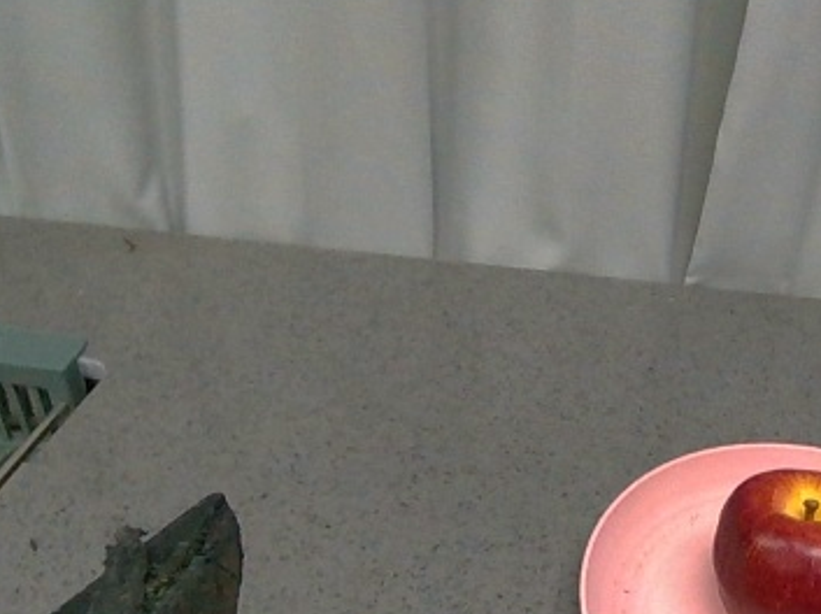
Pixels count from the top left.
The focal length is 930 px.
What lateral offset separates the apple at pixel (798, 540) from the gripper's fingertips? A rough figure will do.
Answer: It's 0.10 m to the right.
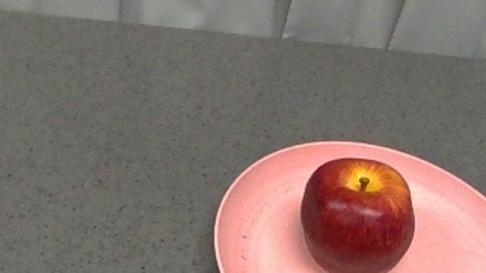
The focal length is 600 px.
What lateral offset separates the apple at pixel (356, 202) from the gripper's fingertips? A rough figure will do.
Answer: It's 0.10 m to the right.
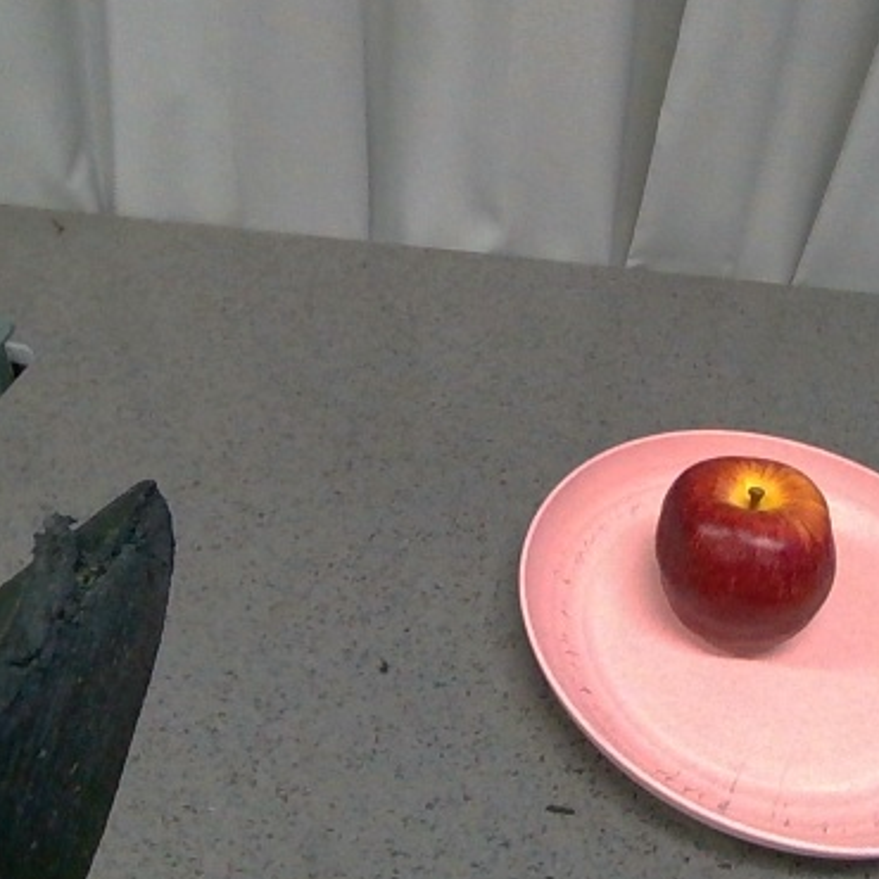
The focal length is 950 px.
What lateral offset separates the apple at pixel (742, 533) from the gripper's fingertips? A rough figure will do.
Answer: It's 0.10 m to the right.
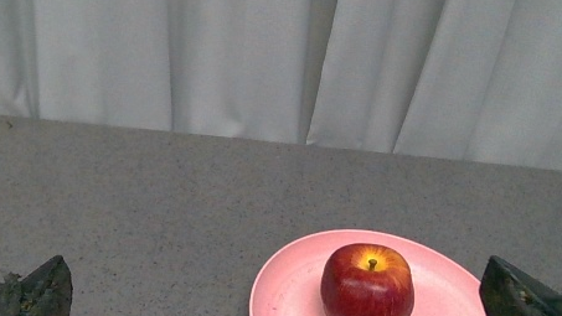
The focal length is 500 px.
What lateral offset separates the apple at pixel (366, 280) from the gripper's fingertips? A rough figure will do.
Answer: It's 0.10 m to the right.
